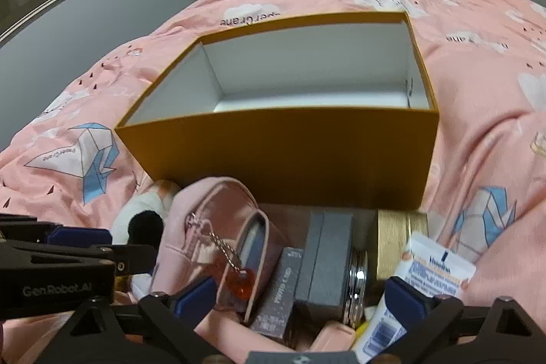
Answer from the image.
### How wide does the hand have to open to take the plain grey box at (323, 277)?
1.2 in

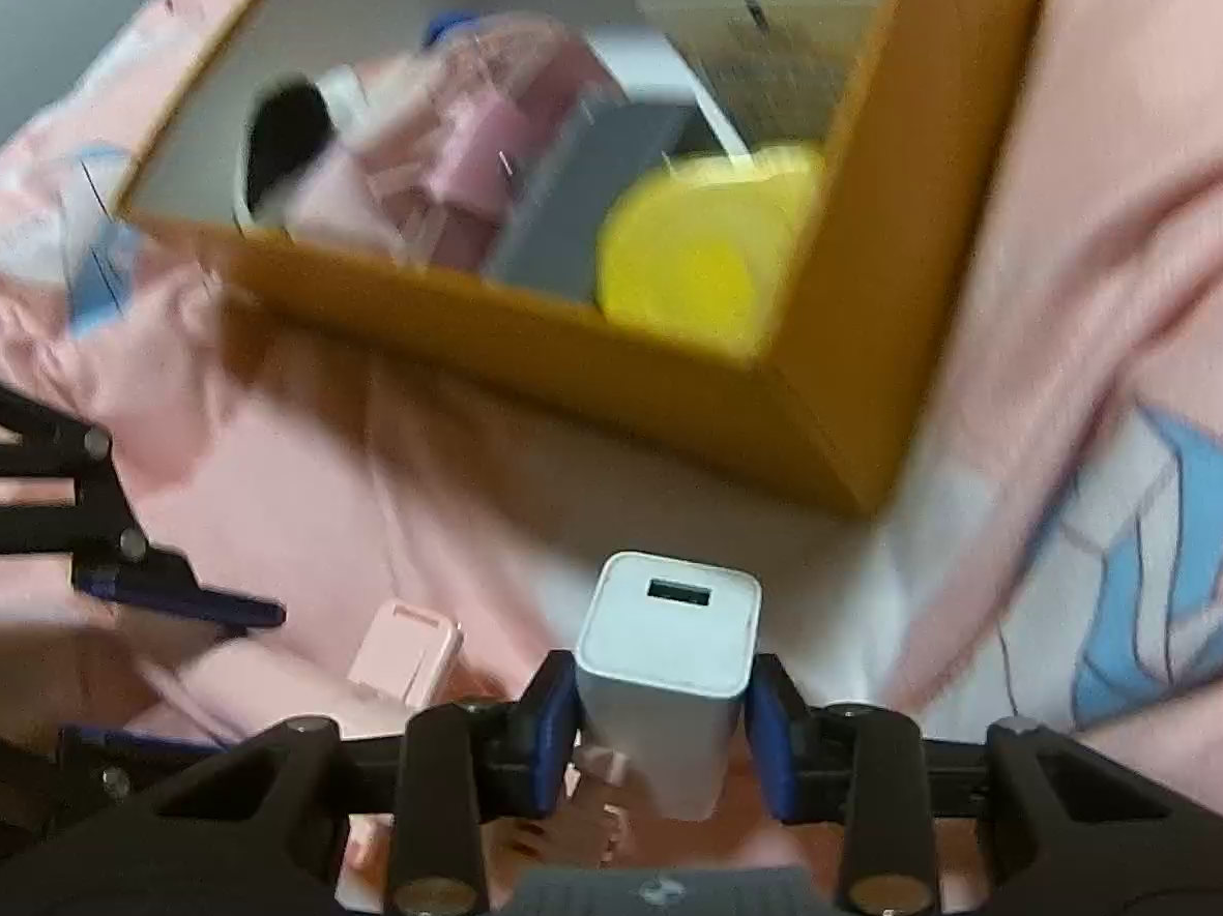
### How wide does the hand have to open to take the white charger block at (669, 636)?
1.0 in

